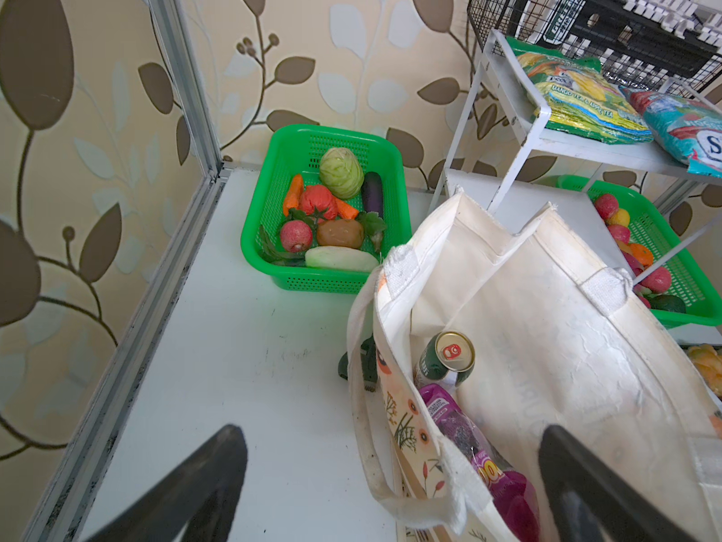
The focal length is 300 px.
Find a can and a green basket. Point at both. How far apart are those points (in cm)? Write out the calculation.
Can: pixel (447, 360), depth ≈ 38.2 cm
Green basket: pixel (300, 143), depth ≈ 64.7 cm
Gap across the image ≈ 44.9 cm
Depth gap = 64.7 − 38.2 = 26.5 cm
Distance = √(gap across the image² + depth gap²) = √(44.9² + 26.5²) = 52.1 cm
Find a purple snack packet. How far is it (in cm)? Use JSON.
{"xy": [513, 493], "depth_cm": 26.0}
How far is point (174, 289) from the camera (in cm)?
50.2
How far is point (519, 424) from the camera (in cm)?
38.1
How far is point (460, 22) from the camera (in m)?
0.53
